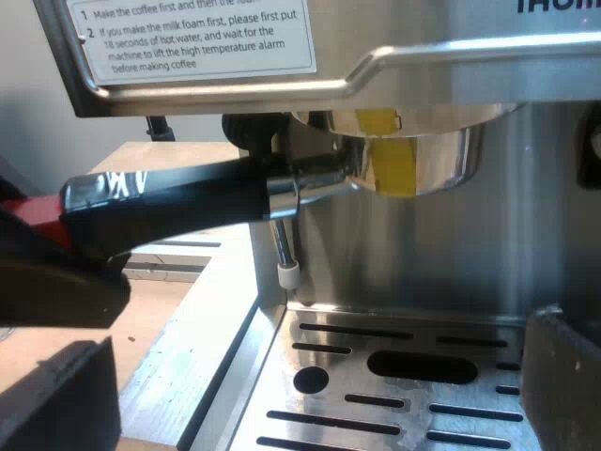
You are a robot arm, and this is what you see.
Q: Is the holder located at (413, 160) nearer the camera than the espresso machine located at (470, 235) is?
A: yes
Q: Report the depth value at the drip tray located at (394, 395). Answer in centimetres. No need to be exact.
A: 29
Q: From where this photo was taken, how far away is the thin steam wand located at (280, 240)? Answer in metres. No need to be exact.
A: 0.32
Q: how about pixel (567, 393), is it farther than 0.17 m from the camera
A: no
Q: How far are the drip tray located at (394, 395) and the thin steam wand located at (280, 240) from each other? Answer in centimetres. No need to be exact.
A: 10
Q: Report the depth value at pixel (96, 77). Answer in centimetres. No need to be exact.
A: 17
